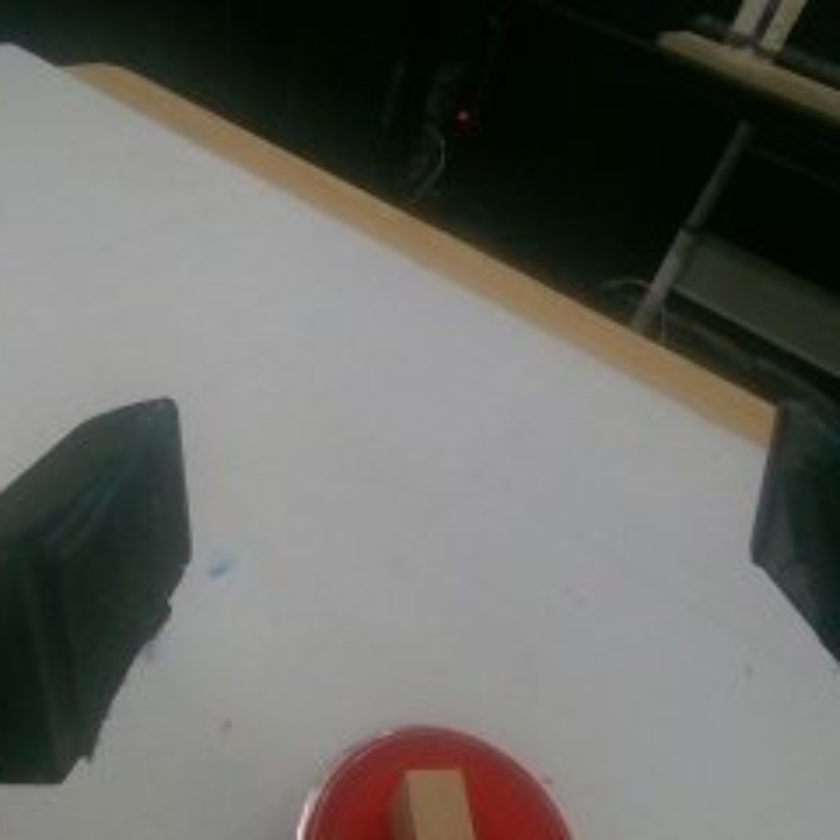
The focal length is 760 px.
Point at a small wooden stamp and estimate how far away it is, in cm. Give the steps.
Location: (432, 806)
Opposite edges: (397, 803), (467, 803)
Span in the image = 467 - 397 = 70 px
True span ≈ 1.7 cm
Distance from the camera = focal length × true span / span in the image = 760 × 1.7 / 70 = 18.5 cm
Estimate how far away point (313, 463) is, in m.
0.32
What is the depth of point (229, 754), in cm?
21.9
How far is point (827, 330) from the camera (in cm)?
156.9
